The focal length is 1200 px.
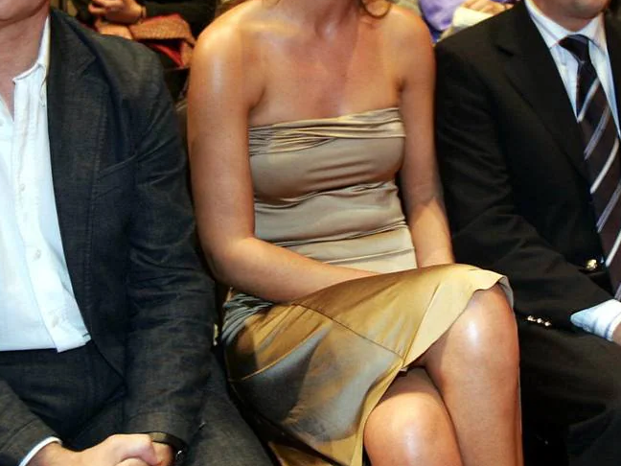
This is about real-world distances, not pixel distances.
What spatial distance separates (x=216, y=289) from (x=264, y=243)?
0.37 metres

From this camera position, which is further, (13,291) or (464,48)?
(464,48)

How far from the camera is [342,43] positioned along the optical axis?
2.63m

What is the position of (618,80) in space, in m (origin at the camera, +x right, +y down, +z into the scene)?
(0.72, -0.36, 2.76)

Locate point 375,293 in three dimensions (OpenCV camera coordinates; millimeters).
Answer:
(119, 111, 2214)

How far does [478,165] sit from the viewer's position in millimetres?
2667

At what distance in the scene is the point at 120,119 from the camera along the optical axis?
2.18m

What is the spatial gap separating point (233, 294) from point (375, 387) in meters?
0.57

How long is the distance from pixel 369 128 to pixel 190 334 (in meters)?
0.67

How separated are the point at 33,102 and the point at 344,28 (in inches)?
30.4

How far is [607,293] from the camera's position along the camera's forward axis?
2.55 meters

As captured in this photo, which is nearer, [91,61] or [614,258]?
[91,61]

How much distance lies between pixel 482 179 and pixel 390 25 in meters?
0.41

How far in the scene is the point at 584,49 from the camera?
9.06 feet

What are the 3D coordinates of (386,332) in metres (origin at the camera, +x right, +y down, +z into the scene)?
(0.14, 0.18, 2.15)

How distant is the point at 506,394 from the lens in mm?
2153

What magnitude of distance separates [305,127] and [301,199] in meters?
0.16

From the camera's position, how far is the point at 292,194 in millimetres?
2578

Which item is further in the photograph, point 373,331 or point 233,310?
point 233,310

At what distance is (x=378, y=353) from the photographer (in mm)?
2135

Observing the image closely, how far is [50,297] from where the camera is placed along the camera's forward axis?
213cm
